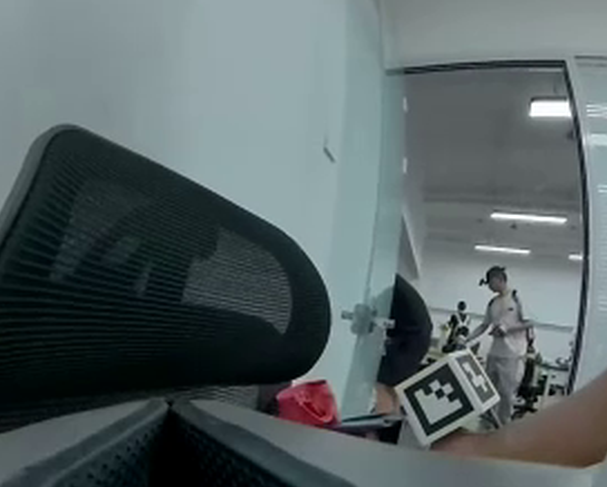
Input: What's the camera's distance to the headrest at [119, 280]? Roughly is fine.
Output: About 17 centimetres
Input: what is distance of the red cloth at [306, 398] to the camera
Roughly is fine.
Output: About 41 centimetres
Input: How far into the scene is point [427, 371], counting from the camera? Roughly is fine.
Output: About 34 centimetres
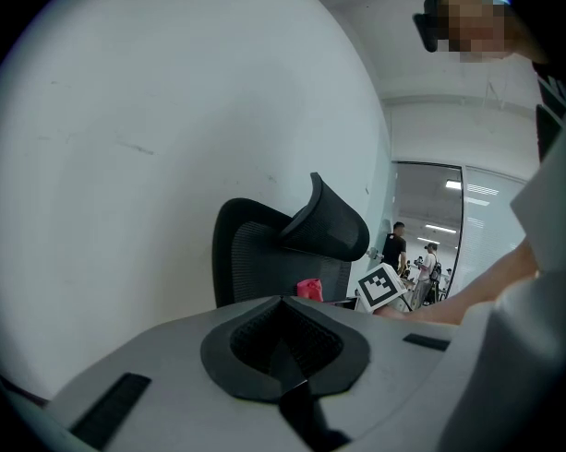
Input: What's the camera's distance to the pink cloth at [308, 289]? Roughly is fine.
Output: About 31 centimetres
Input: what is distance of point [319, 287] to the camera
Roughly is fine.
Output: About 31 centimetres
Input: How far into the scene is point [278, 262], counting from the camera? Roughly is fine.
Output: About 29 centimetres
